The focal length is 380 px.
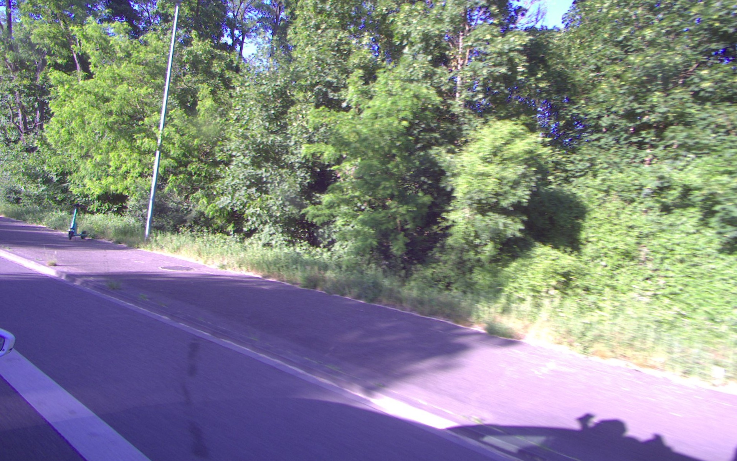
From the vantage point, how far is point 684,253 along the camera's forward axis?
26.1 feet

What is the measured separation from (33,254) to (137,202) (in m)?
5.39

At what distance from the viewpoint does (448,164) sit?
882 cm

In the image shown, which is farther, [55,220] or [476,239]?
[55,220]

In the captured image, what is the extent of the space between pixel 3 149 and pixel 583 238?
1342 inches

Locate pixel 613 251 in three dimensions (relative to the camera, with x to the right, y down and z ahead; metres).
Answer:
(5.83, 0.24, 9.07)

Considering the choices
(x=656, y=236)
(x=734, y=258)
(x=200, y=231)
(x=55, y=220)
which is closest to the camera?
(x=734, y=258)

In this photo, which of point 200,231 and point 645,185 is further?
point 200,231

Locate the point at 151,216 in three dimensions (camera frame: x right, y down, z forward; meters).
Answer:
(-7.87, -0.84, 13.61)

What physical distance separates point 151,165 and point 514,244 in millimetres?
13554

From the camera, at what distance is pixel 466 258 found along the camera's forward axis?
27.0 feet

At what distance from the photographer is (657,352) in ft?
18.3

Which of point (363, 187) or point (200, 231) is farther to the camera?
point (200, 231)

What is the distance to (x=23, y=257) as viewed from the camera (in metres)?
8.94

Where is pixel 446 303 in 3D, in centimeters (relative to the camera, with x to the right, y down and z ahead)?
(145, 114, 720)

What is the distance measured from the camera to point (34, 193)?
72.2ft

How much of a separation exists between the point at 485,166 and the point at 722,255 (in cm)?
499

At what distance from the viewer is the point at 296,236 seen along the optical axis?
41.6ft

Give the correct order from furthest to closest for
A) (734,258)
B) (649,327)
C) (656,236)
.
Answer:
(656,236), (734,258), (649,327)

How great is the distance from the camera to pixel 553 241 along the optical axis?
9681 millimetres

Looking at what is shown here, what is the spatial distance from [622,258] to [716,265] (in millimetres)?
1675

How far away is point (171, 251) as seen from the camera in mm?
11817

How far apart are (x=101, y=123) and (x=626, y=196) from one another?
56.5ft
